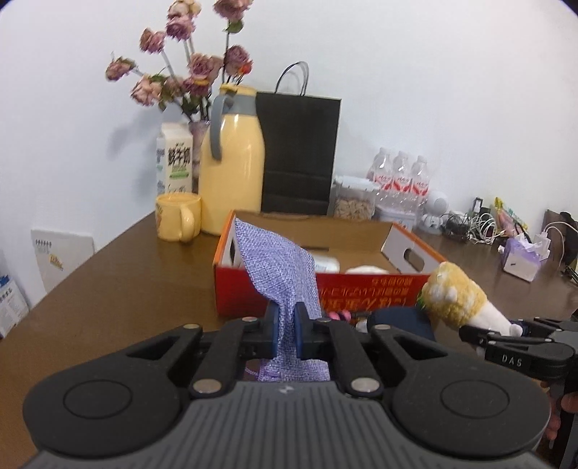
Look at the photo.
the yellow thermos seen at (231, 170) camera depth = 0.508m
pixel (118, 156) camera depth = 0.724m
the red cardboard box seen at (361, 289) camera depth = 0.308m
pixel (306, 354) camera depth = 0.092m
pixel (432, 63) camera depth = 0.619m
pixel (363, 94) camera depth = 0.673m
